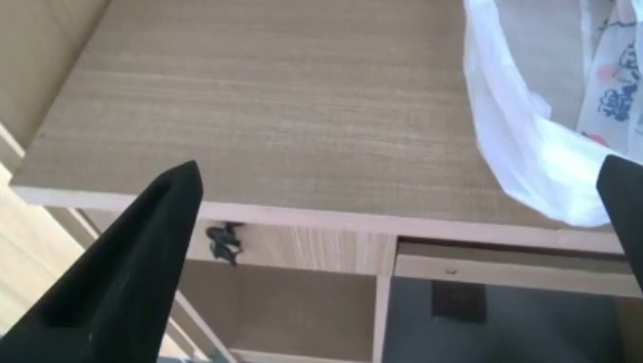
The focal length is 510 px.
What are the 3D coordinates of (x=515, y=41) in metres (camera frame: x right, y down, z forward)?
(0.191, -0.137, 0.501)

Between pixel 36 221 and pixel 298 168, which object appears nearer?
pixel 298 168

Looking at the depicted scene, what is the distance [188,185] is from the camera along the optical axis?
12.5 cm

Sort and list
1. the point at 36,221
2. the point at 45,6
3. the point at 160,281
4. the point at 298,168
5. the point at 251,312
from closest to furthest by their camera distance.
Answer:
the point at 160,281, the point at 298,168, the point at 45,6, the point at 36,221, the point at 251,312

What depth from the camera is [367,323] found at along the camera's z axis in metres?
0.951

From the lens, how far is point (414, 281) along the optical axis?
111.7cm

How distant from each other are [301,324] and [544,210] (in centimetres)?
67.3

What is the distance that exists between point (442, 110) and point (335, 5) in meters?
0.179

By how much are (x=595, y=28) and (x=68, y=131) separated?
50.1 centimetres

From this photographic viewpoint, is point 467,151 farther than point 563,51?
No

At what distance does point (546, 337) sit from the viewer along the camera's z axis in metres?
1.035

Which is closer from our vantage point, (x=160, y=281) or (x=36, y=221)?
(x=160, y=281)

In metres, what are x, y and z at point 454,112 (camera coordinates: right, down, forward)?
(0.119, -0.061, 0.455)

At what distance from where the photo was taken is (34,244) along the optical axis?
61.2cm

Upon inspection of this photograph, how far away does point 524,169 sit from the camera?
0.352 meters

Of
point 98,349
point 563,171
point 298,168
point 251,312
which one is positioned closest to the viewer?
point 98,349

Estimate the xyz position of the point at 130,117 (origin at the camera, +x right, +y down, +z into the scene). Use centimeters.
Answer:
(-16.7, -5.6, 47.0)

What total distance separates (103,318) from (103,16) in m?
0.552

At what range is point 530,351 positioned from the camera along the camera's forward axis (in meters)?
1.021

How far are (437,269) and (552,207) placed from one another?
172 millimetres

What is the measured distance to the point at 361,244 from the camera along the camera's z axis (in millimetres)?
476

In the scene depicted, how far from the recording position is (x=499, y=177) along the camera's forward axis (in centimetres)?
38.0

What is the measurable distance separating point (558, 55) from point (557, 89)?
0.046 meters
